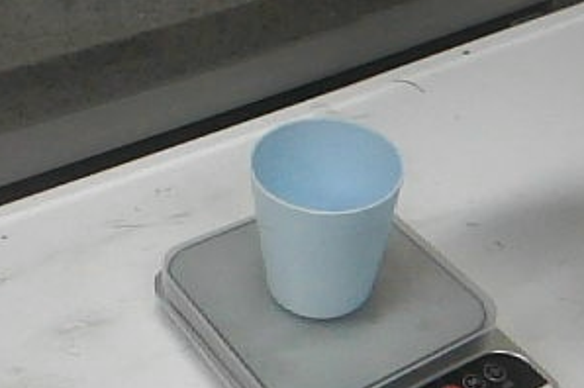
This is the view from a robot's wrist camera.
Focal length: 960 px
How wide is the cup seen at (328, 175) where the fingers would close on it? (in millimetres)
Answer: 67 mm wide.
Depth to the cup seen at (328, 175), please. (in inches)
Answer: The camera is 20 in from the cup seen at (328, 175).
